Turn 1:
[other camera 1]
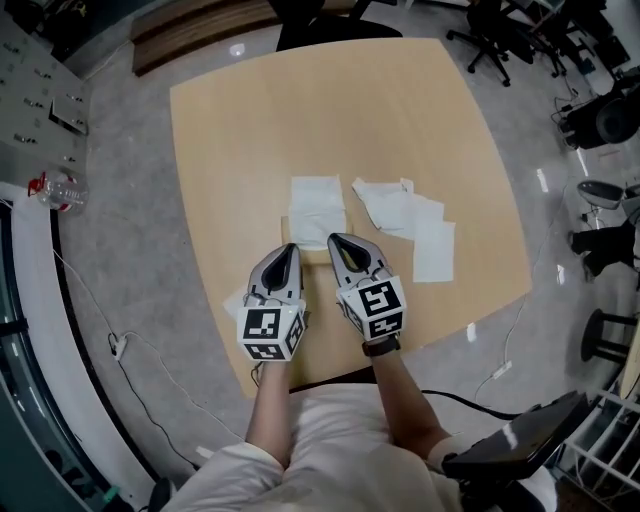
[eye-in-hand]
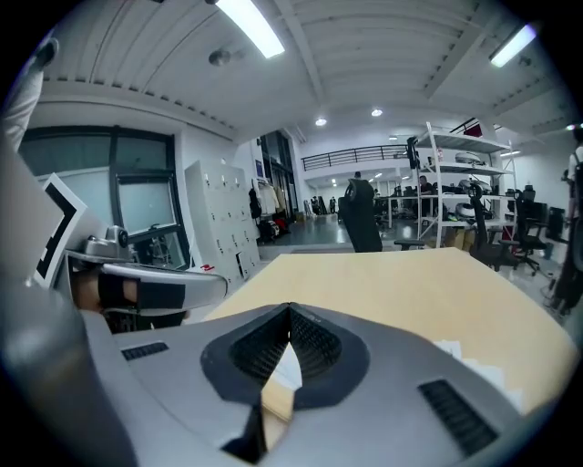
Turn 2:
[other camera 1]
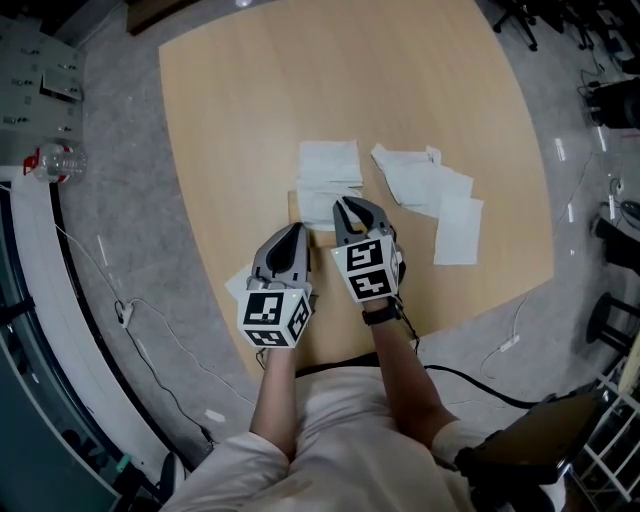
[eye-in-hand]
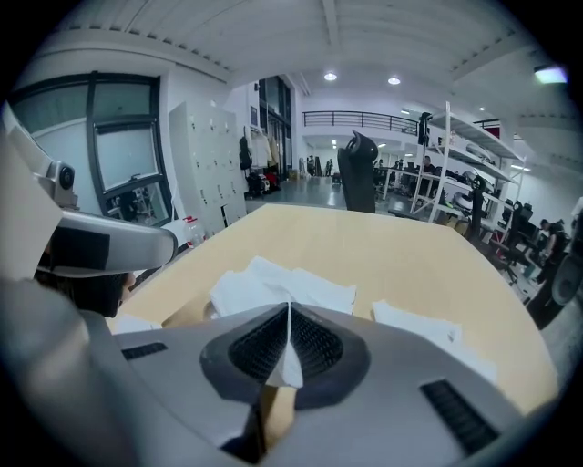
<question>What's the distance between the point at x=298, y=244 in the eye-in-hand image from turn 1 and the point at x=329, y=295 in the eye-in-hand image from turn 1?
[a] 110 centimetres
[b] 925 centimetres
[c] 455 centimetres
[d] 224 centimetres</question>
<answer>d</answer>
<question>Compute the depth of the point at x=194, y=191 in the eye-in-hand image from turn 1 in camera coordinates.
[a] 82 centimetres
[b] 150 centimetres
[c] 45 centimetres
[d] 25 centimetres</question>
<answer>b</answer>
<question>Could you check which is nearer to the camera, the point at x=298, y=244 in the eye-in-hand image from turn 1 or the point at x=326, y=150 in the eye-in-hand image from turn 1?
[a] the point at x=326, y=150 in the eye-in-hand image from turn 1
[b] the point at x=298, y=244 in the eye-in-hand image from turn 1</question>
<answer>b</answer>
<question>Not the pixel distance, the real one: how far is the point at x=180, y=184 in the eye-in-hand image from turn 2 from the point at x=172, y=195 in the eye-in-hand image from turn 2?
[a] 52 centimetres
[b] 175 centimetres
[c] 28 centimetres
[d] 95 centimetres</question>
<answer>c</answer>
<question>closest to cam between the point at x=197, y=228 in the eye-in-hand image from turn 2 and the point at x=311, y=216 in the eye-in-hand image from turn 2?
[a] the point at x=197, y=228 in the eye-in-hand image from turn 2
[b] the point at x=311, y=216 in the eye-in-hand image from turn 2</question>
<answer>b</answer>
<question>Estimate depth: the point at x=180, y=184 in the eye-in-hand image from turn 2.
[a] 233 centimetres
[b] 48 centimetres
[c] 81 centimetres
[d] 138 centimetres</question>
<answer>d</answer>
